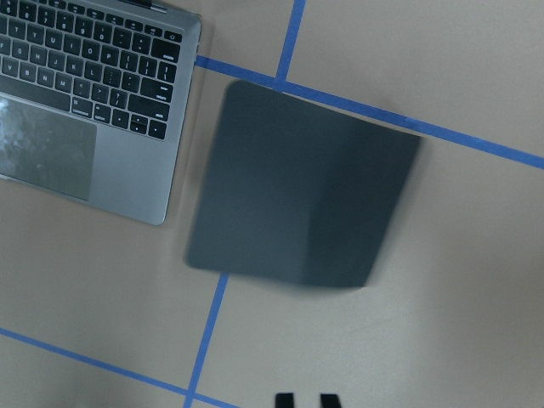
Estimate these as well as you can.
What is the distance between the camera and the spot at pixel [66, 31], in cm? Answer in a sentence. The camera is separated from the spot at pixel [66, 31] by 37.6 cm.
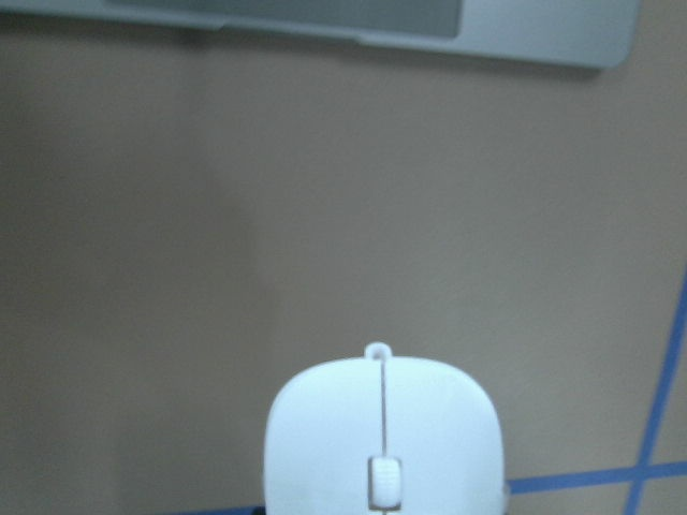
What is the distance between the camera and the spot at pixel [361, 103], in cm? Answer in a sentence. The camera is separated from the spot at pixel [361, 103] by 21.3 cm.
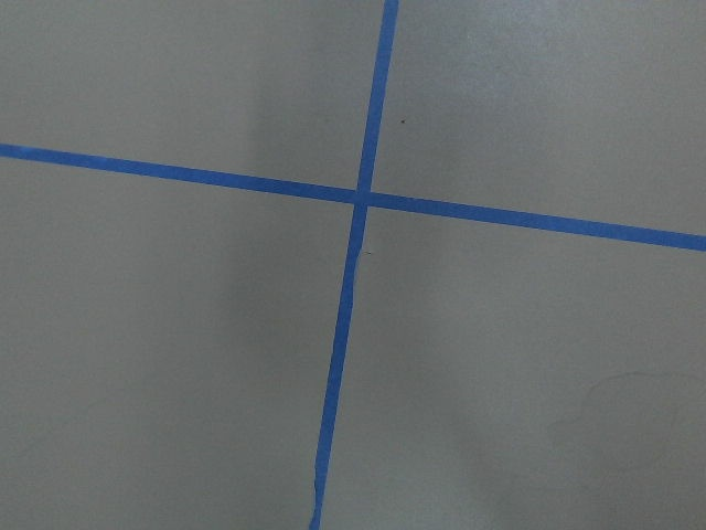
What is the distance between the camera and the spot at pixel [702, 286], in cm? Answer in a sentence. The camera is separated from the spot at pixel [702, 286] by 34.1 cm.
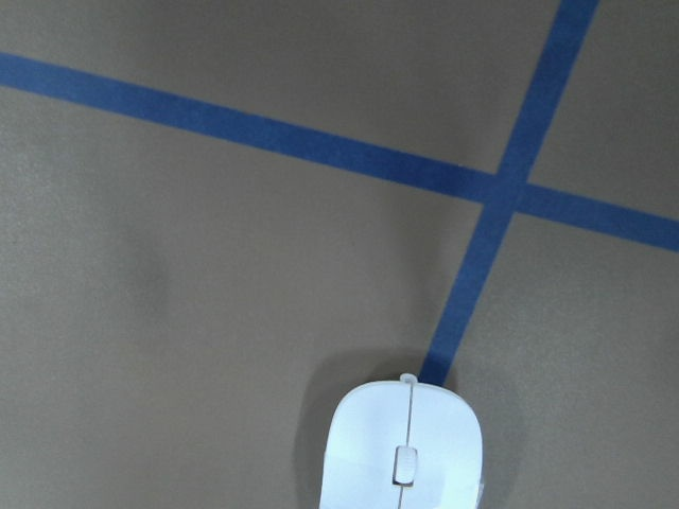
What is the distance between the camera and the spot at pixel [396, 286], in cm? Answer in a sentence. The camera is separated from the spot at pixel [396, 286] by 17.2 cm.
